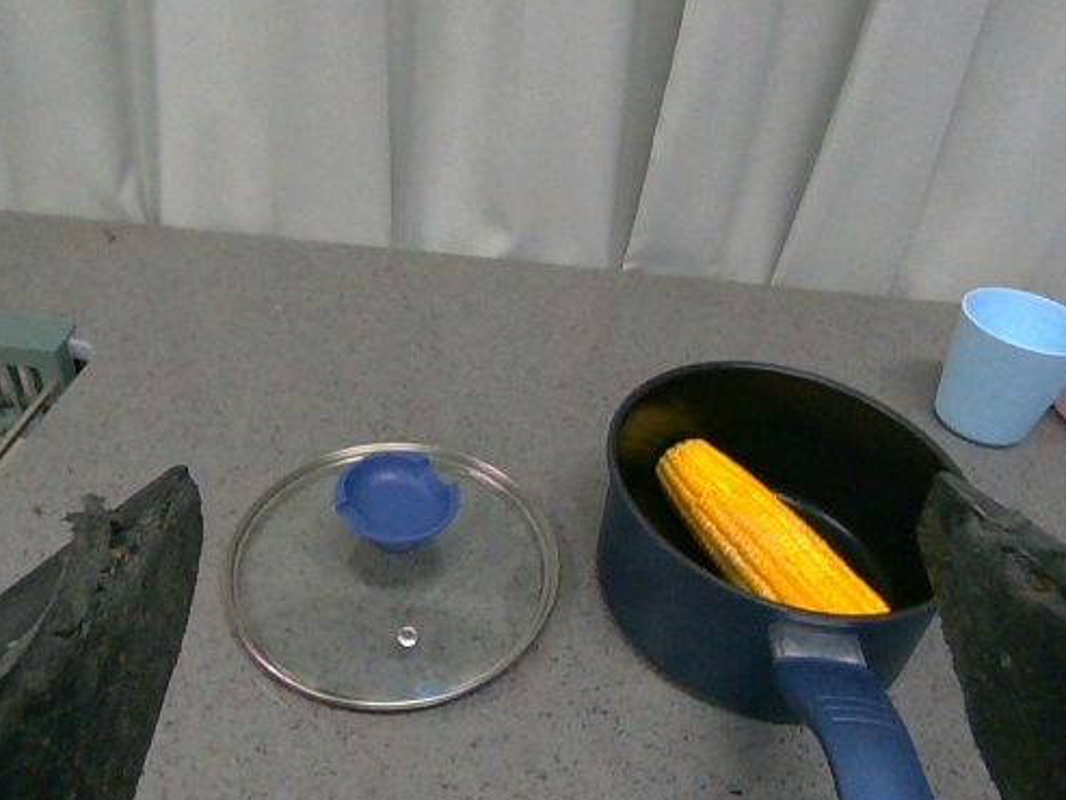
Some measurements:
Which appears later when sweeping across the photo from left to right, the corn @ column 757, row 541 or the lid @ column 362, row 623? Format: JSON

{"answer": "the corn"}

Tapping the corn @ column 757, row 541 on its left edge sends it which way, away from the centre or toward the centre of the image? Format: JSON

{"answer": "away from the centre"}

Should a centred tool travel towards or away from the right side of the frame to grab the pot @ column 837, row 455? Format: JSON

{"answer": "towards"}

